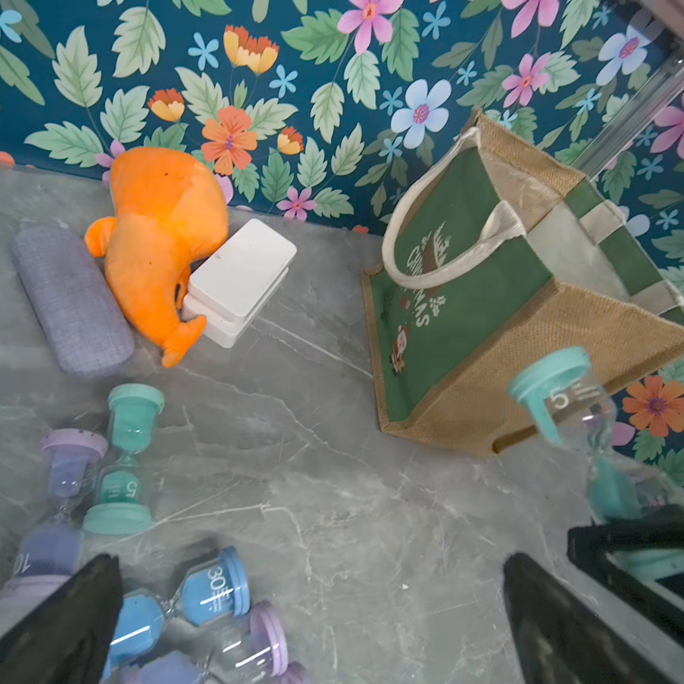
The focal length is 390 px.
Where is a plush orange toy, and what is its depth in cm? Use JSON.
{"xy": [168, 226], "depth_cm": 38.0}
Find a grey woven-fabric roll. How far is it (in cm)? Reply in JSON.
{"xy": [82, 321], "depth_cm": 32.8}
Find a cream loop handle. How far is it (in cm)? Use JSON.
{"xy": [502, 229], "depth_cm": 31.2}
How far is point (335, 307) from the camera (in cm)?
52.5
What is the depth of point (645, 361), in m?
0.366
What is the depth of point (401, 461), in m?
0.436
